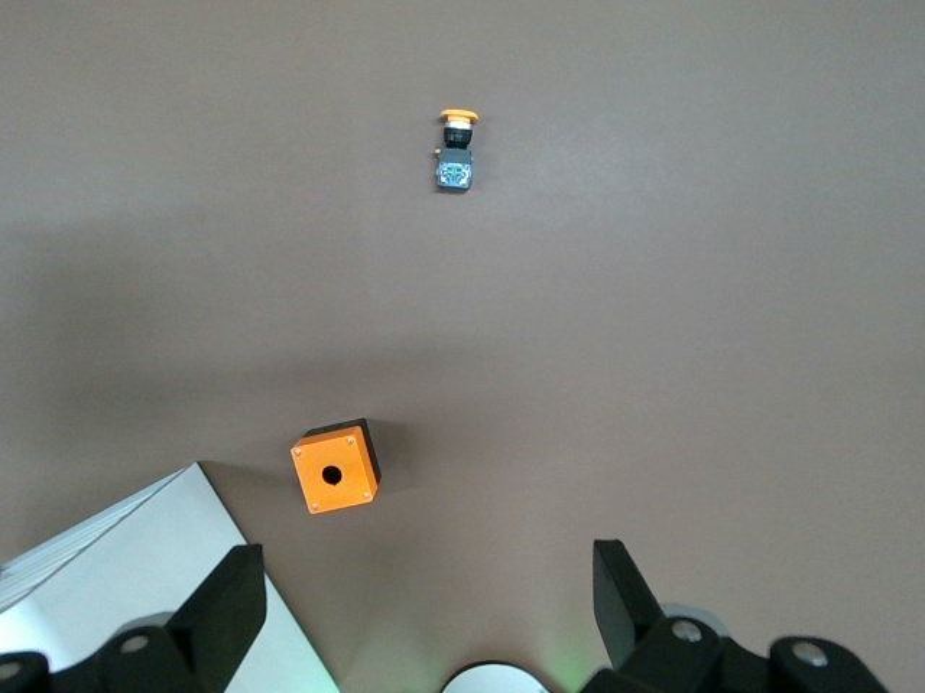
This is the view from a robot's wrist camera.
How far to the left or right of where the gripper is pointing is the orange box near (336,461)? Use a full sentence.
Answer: The sideways correction needed to align the end effector with the orange box is 123 mm left.
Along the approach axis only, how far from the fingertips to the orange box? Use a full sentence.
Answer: The fingertips would draw even with the orange box after a forward move of 419 mm.
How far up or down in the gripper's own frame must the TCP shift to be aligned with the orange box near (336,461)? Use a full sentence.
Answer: In the end effector's frame, the vertical correction needed to align with the orange box near (336,461) is 108 mm down.
